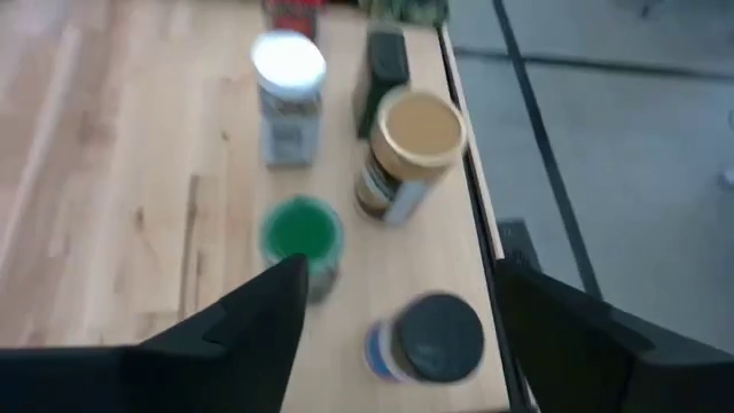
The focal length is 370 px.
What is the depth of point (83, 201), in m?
0.425
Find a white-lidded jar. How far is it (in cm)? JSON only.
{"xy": [289, 62], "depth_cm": 24.1}
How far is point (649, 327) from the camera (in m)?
0.066
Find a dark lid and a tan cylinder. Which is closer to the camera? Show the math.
Dark lid: at (439, 334), depth ≈ 18.0 cm
Tan cylinder: at (419, 133), depth ≈ 23.3 cm
Depths: 18.0 < 23.3
Closer: dark lid
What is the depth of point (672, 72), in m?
2.216
